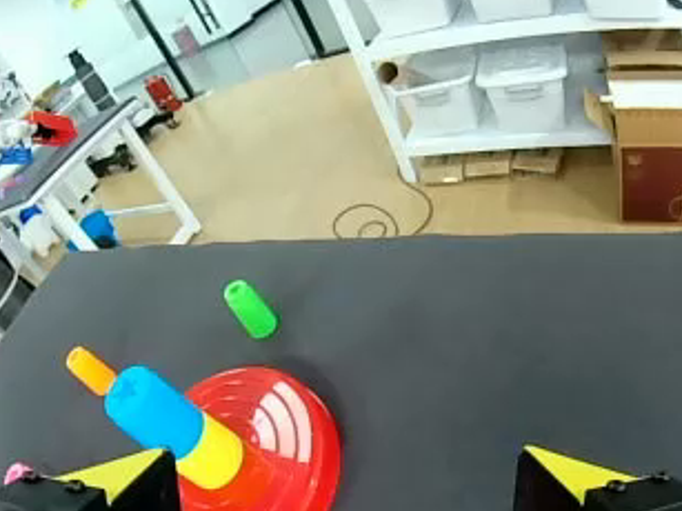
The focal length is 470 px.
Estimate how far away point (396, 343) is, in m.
0.363
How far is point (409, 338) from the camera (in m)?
0.361
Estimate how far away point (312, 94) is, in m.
2.961
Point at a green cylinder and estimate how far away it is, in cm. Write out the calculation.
Position in the image: (252, 312)
Opposite edges: (230, 282), (269, 333)
Span in the image = √((269 - 230)² + (333 - 282)²) = 64 px
Real span ≈ 5.8 cm
Distance = focal length × real span / span in the image = 470 × 5.8 / 64 = 42.6 cm
